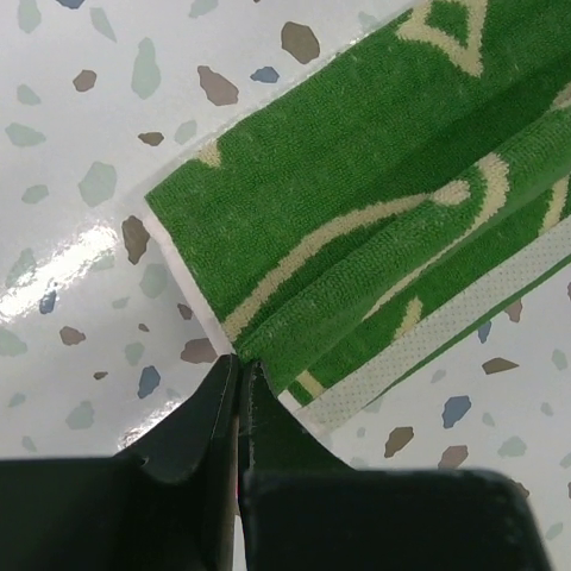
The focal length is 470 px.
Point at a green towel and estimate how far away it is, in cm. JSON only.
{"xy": [356, 202], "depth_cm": 19.9}
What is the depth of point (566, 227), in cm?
21.7
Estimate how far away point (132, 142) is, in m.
0.198
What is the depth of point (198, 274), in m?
0.200
